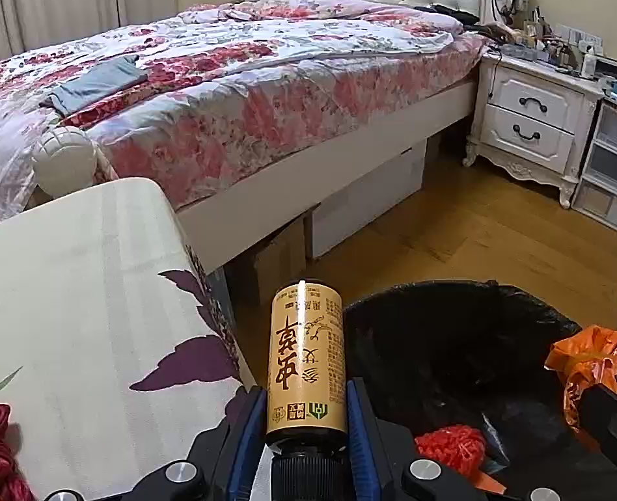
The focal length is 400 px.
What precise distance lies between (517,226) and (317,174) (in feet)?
2.885

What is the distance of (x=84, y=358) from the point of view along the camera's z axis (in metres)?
0.172

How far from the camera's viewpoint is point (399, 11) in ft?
4.623

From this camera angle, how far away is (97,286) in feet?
0.703

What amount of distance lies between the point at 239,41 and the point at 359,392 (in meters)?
0.957

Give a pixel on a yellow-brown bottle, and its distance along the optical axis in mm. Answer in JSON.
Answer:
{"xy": [305, 362], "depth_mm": 109}

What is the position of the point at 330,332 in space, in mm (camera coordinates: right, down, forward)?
(7, 24, 117)

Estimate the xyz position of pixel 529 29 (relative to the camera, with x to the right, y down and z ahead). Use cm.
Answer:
(102.0, -106.7, 145.4)

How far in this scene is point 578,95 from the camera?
4.034 feet

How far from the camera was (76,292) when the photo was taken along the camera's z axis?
0.689 ft

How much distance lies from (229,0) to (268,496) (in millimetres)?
3251

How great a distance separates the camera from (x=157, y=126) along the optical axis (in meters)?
0.572

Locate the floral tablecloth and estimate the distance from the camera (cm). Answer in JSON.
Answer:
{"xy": [40, 303], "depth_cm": 20.2}

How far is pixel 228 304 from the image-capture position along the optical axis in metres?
0.961

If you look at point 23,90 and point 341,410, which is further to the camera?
point 23,90

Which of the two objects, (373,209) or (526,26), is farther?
(526,26)

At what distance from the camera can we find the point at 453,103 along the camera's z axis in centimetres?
144.8

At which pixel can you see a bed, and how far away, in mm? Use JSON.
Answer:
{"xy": [235, 88], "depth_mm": 670}

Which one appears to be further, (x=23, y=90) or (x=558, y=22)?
(x=558, y=22)

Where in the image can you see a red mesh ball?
[453, 446]

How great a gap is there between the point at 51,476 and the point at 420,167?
4.976ft

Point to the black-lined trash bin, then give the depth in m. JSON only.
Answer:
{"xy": [457, 329], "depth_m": 0.320}
